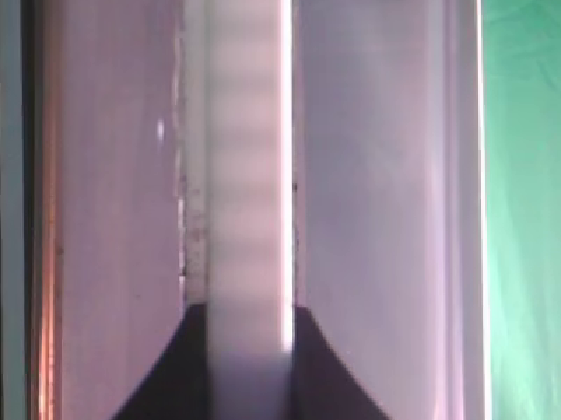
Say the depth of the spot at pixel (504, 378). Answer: 51.5 cm.
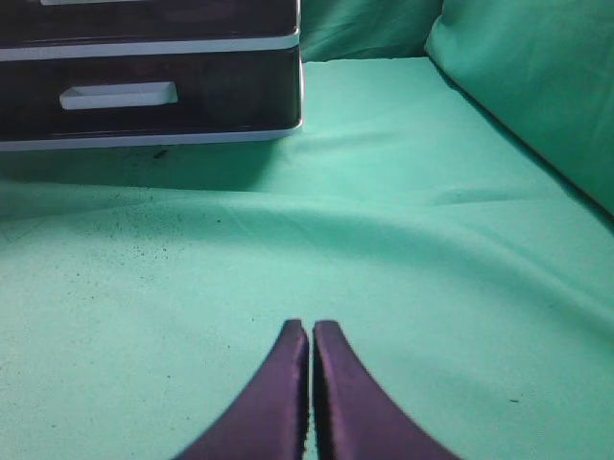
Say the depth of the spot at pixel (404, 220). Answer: 35.7 cm.
